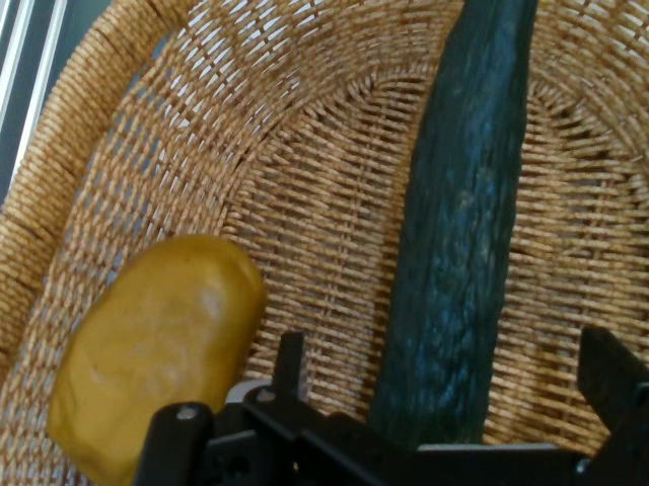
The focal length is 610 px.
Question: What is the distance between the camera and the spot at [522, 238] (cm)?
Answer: About 23.6 centimeters.

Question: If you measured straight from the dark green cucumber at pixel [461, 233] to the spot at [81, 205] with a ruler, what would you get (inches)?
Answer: About 5.4 inches.

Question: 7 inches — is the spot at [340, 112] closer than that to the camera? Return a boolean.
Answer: False

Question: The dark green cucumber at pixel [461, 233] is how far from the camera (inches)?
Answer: About 7.5 inches.

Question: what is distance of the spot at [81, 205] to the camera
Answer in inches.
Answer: About 8.9 inches.

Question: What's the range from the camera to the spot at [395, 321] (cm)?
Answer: About 19.7 centimeters.

